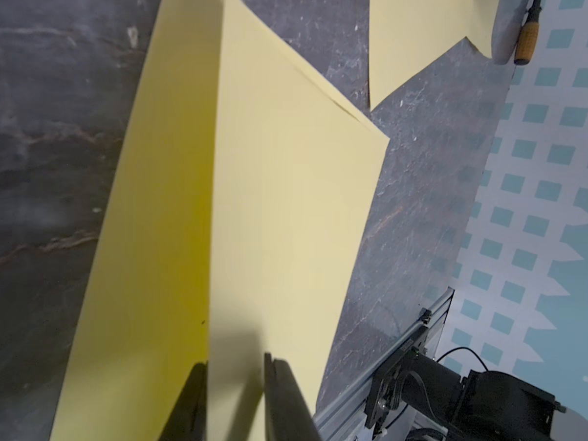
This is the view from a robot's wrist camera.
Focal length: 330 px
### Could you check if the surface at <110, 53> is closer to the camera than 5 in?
Yep.

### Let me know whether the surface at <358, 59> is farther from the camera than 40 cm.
Nope.

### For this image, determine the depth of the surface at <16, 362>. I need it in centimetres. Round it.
8 cm.

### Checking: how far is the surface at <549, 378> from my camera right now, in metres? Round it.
0.68 m.

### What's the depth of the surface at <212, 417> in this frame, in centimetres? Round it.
8 cm.

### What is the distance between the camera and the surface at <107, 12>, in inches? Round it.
3 in.

